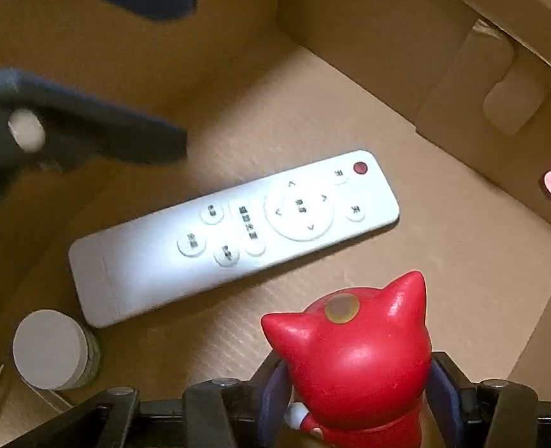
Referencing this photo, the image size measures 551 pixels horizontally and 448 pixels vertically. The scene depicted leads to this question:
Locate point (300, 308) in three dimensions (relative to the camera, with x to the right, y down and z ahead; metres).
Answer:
(0.010, 0.036, 0.206)

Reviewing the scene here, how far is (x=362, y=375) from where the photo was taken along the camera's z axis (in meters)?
0.116

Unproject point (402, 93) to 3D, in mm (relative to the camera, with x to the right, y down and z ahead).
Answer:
(62, -66, 227)

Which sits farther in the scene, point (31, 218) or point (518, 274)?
point (518, 274)

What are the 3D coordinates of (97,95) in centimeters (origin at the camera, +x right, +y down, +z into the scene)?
(-7.3, -5.1, 17.9)

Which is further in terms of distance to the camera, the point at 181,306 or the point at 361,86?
the point at 361,86

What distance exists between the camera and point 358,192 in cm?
21.3

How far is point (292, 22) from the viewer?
0.246 meters

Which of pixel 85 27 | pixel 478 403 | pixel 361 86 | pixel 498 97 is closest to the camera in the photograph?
pixel 478 403

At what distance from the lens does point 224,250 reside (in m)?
0.197

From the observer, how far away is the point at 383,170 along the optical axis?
23.0 cm

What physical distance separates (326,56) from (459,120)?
0.269ft

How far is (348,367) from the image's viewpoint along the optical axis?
11.7 centimetres

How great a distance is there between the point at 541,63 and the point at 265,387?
0.149 m

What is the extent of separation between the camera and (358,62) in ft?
0.765

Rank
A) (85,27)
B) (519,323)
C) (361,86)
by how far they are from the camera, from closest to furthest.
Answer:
1. (85,27)
2. (519,323)
3. (361,86)

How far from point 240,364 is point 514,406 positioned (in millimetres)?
134

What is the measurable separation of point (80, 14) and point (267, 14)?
0.403 ft

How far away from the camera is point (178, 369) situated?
19.6 centimetres

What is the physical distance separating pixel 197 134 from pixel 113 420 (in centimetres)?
17.9

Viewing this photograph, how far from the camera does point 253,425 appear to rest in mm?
92

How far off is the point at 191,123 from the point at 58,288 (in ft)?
0.340

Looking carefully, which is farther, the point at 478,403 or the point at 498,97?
the point at 498,97
